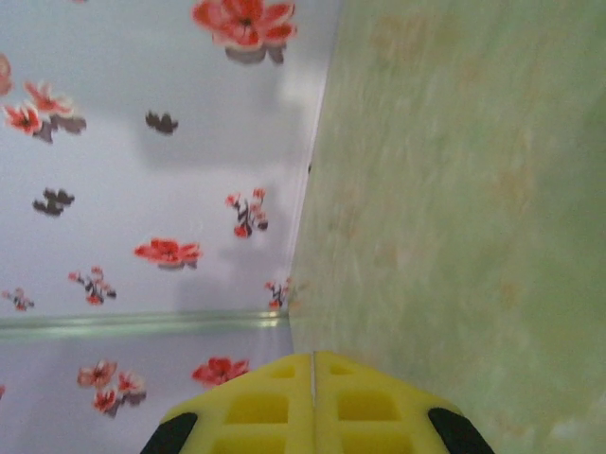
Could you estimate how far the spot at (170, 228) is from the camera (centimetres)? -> 63.7 cm
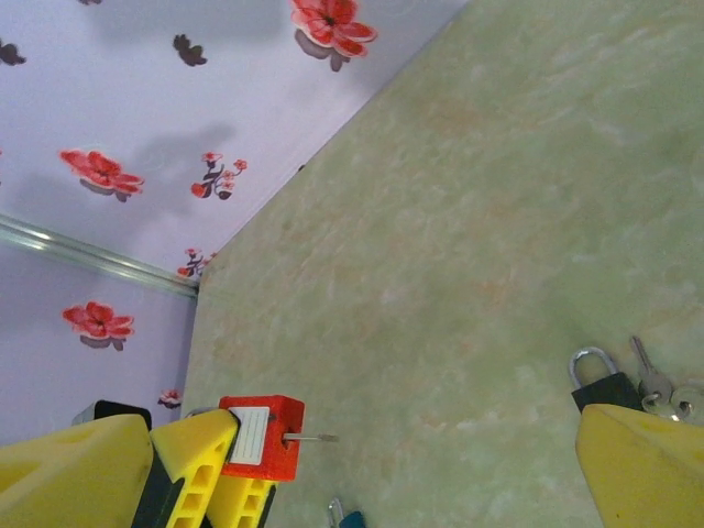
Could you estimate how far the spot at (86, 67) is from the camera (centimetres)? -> 52.7 cm
